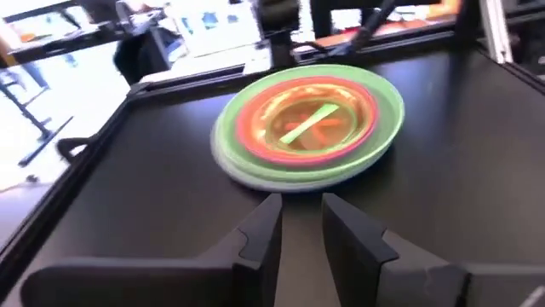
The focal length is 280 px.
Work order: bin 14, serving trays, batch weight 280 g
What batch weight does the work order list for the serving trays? The work order lists a batch weight of 280 g.
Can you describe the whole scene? Two dark gripper fingers reach in from the bottom edge over a black tabletop. Beyond them sits a stack of round dishes in green, pink and orange, with a pale green strip lying in the middle. The background is bright and blurry, with dark bars and equipment around the table.
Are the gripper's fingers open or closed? The gripper is open, with a gap between its two fingers.
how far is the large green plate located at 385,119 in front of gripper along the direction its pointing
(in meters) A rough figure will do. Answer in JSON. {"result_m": 0.26}
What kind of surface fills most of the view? It is a flat, dark, nearly black tabletop with a raised dark frame along its edges.
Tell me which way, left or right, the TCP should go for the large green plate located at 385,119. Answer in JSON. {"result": "right"}
